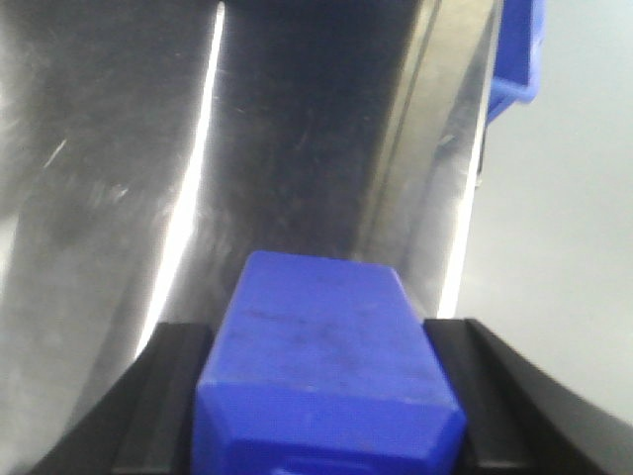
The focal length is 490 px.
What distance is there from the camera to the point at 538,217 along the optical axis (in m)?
1.16

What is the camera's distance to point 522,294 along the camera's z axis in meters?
1.10

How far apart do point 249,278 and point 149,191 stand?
179 millimetres

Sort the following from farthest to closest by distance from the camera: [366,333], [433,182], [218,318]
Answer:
[433,182], [218,318], [366,333]

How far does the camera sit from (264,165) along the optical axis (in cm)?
29.2

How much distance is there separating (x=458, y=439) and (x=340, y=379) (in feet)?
0.07

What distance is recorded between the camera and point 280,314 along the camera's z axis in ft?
0.33

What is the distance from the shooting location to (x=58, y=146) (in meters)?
0.28

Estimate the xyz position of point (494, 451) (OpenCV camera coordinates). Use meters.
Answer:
(0.026, 0.034, 0.072)

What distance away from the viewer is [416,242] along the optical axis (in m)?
0.26

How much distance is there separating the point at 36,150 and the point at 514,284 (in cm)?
104.5

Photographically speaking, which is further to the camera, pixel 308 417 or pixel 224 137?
pixel 224 137

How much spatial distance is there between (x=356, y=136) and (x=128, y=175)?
0.14m

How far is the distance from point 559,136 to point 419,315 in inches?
48.01

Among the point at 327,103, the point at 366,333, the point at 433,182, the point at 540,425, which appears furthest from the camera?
the point at 327,103

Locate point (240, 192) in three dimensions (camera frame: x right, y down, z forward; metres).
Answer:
(-0.042, -0.016, 0.280)

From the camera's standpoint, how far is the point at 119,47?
31.0 centimetres

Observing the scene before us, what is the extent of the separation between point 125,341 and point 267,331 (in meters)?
0.16

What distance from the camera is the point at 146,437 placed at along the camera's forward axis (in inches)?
2.83

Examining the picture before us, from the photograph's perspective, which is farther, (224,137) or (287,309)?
(224,137)

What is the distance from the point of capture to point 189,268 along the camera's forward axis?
25.0cm

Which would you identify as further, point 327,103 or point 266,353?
point 327,103

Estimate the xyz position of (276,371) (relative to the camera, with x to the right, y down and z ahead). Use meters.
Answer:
(-0.006, 0.025, 0.080)
